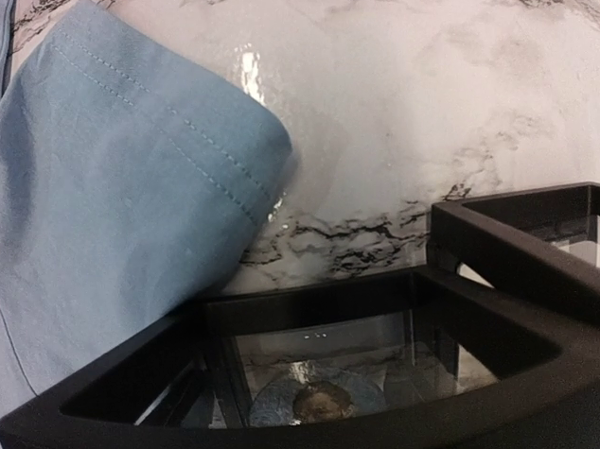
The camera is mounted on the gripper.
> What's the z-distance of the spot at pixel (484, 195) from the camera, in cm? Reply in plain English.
I'd say 9.3 cm.
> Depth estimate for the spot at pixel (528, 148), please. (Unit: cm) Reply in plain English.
About 9.1 cm.
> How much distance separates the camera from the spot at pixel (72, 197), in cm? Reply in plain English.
9.1 cm, roughly.
